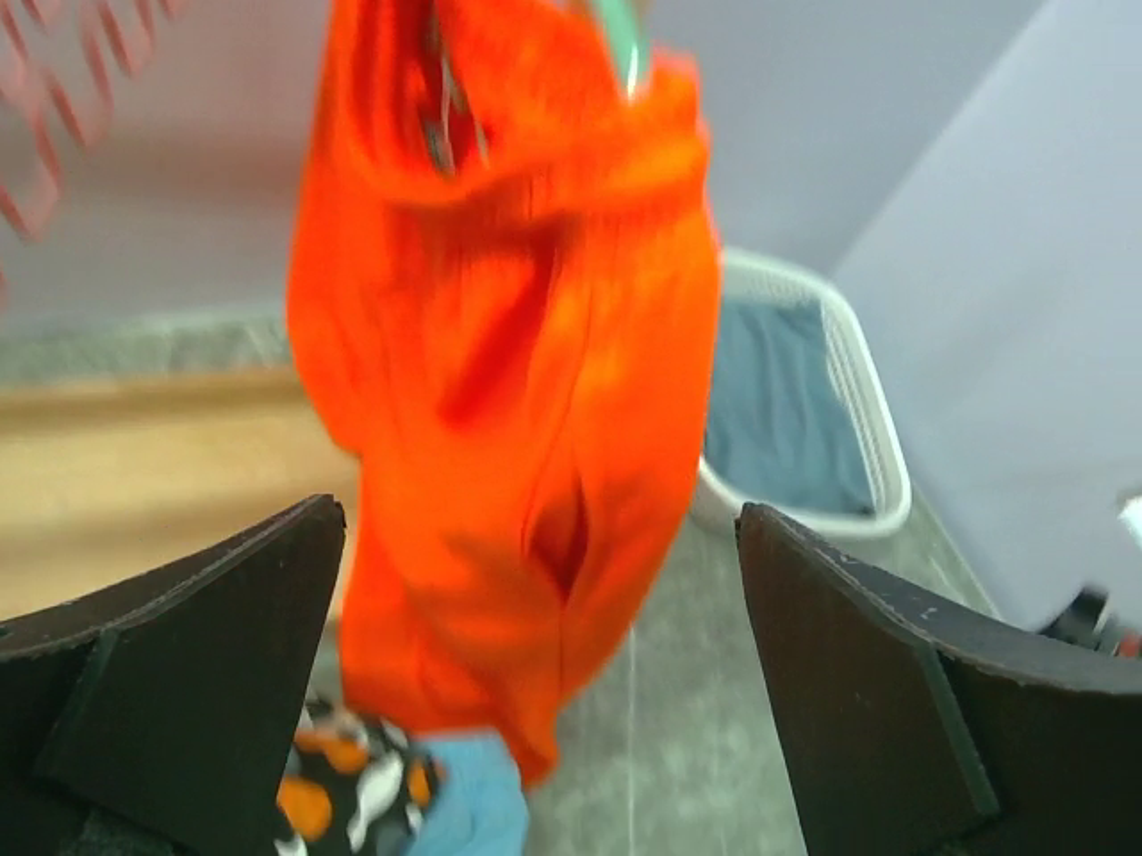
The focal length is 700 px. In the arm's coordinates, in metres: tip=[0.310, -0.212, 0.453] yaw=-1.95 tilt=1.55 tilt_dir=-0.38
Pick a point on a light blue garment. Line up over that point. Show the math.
Light blue garment: at (477, 819)
Spot straight below the gripper: (391, 796)
Error right in the image ≈ 0.053 m
Error up in the image ≈ -0.006 m
Image right, in the arm's axes = (cos(yaw), sin(yaw)) = (cos(-1.95), sin(-1.95)) = (-0.370, -0.929)
Image up, in the arm's axes = (-sin(yaw), cos(yaw)) = (0.929, -0.370)
Move = error right × image right + error up × image up = 0.053 × (-0.370, -0.929) + (-0.006) × (0.929, -0.370) = (-0.025, -0.047) m
Target = tip + move = (0.310, -0.212) + (-0.025, -0.047) = (0.285, -0.259) m
Length of the move = √((-0.025)² + (-0.047)²) = 0.053 m
Lined up already (within 0.02 m)? 0.053 ≥ 0.02, so no
